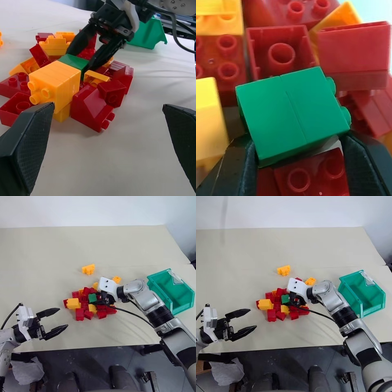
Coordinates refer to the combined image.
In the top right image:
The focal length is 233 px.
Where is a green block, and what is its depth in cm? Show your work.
Location: (290, 114)
Endpoints: (247, 127), (334, 95)
Span in the image = √((334 - 247)² + (127 - 95)²) = 93 px
Real span ≈ 3.6 cm
Distance = focal length × real span / span in the image = 233 × 3.6 / 93 = 9.0 cm
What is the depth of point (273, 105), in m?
0.087
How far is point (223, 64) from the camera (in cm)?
10.6
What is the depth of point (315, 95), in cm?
9.1
